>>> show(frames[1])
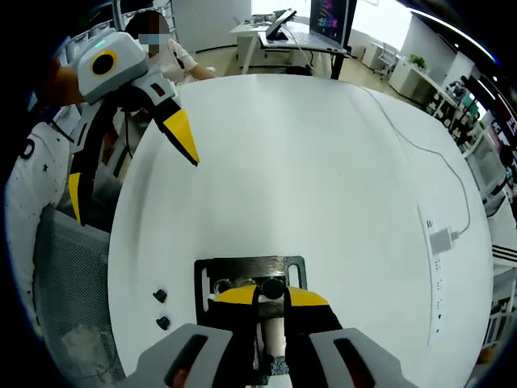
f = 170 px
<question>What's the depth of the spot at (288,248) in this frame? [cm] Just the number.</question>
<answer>21.4</answer>
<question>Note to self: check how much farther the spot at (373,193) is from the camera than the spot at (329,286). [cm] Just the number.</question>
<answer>5.5</answer>
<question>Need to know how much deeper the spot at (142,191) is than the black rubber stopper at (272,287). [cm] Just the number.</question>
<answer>10.7</answer>
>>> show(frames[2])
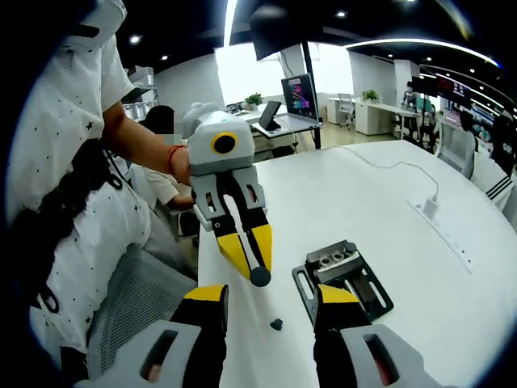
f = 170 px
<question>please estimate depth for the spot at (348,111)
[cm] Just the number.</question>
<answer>312.3</answer>
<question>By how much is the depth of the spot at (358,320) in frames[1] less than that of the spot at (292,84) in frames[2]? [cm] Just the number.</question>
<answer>56.3</answer>
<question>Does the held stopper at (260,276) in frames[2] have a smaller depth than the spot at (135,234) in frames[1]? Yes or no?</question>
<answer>yes</answer>
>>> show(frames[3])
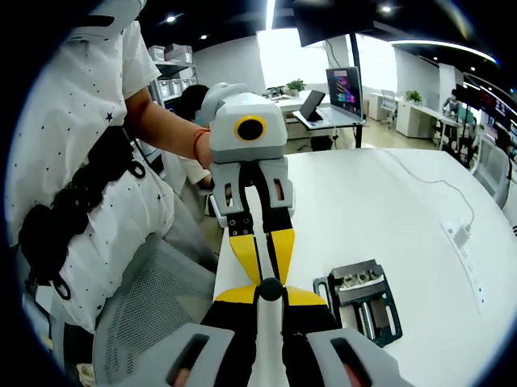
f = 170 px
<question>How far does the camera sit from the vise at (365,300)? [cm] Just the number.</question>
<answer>19.7</answer>
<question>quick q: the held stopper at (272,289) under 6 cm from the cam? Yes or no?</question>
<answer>no</answer>
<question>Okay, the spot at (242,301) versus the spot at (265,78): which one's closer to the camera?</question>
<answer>spot at (242,301)</answer>
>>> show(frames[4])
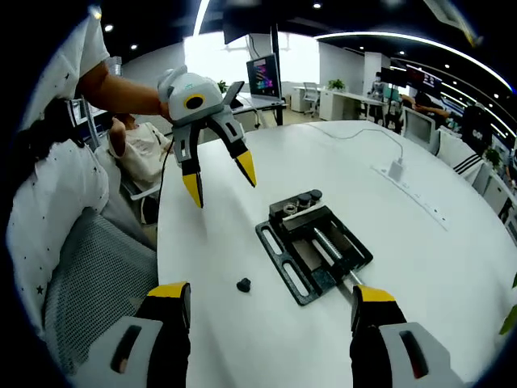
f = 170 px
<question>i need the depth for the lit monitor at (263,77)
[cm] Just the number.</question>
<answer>70.5</answer>
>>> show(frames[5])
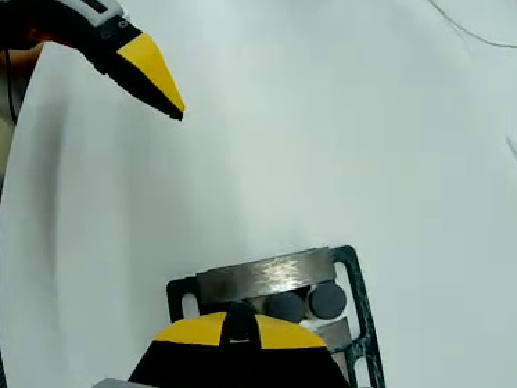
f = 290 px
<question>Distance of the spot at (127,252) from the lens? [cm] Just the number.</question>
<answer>20.9</answer>
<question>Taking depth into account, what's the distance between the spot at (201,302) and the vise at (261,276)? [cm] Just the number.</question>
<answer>3.7</answer>
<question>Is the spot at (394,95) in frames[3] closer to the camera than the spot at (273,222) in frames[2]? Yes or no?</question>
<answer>no</answer>
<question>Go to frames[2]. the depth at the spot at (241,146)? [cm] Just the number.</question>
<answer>18.1</answer>
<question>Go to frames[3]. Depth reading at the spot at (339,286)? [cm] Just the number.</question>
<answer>22.5</answer>
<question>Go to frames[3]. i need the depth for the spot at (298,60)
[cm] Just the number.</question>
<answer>292.5</answer>
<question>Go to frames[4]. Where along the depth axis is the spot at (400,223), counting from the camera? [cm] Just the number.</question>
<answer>27.2</answer>
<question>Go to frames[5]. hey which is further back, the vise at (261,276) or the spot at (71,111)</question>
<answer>spot at (71,111)</answer>
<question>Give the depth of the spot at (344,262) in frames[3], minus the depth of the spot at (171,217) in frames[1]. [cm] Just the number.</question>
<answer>6.5</answer>
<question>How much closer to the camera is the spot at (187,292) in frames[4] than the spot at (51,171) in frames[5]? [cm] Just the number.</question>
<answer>13.8</answer>
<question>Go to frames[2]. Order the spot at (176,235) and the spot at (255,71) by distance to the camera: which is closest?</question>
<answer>spot at (176,235)</answer>
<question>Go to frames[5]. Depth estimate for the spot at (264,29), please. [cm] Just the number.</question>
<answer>30.6</answer>
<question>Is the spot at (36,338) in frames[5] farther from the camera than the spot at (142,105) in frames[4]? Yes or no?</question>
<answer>no</answer>
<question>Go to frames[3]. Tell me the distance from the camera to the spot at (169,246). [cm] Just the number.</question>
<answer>26.1</answer>
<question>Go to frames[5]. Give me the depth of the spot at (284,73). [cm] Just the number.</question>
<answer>27.8</answer>
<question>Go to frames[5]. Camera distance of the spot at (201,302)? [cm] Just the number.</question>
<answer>15.9</answer>
